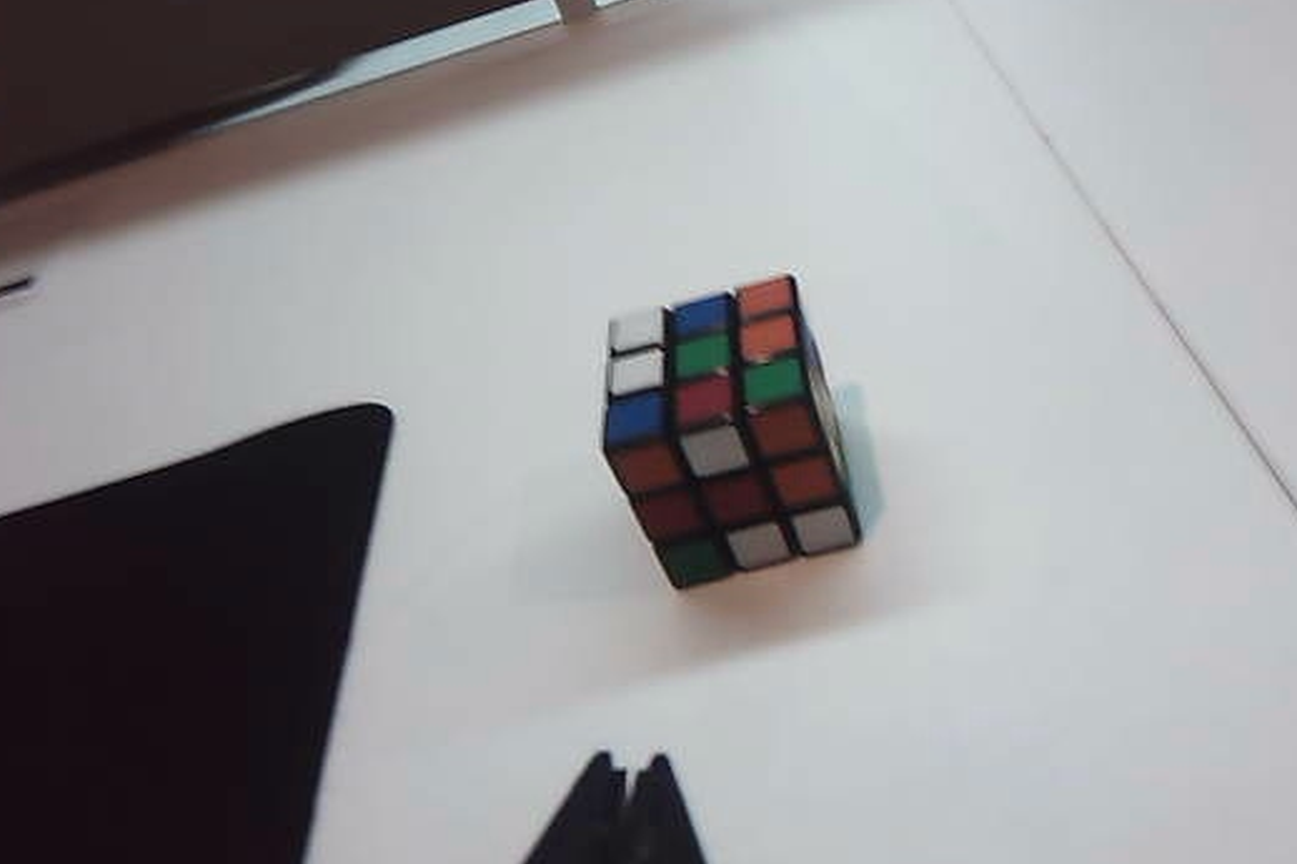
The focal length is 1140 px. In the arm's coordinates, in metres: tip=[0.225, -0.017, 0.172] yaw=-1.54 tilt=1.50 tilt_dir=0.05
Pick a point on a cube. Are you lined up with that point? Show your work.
Cube: at (719, 442)
Where the gripper would land if lowered vertically: below the picture
Gap right in the picture ≈ -0.029 m
Gap up in the picture ≈ 0.170 m
Picture right, in the arm's axes = (cos(yaw), sin(yaw)) = (cos(-1.54), sin(-1.54)) = (0.031, -1.000)
Picture up, in the arm's axes = (-sin(yaw), cos(yaw)) = (1.000, 0.031)
Move = gap right × picture right + gap up × picture up = -0.029 × (0.031, -1.000) + 0.170 × (1.000, 0.031) = (0.169, 0.034) m
Target = tip + move = (0.225, -0.017) + (0.169, 0.034) = (0.394, 0.017) m
Distance to move = √(0.169² + 0.034²) = 0.172 m
Lined up (within 0.02 m)? 0.172 ≥ 0.02, so no
